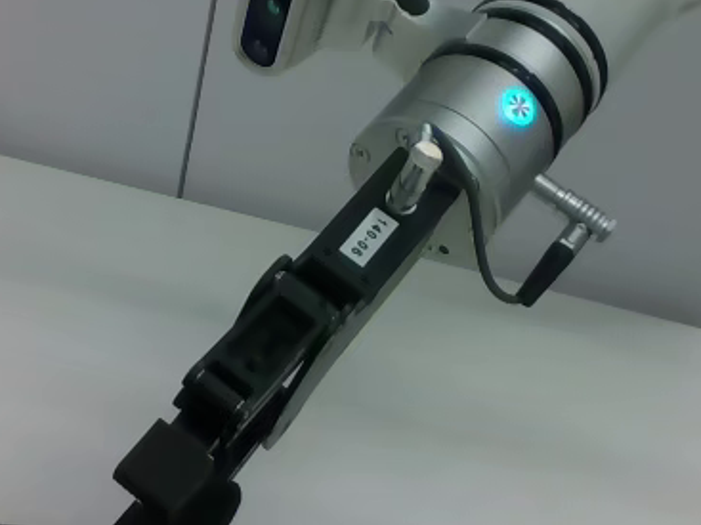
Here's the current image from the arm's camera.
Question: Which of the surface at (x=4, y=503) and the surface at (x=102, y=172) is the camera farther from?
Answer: the surface at (x=102, y=172)

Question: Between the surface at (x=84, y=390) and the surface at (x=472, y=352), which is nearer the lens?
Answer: the surface at (x=84, y=390)

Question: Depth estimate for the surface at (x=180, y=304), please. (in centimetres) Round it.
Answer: 64 cm

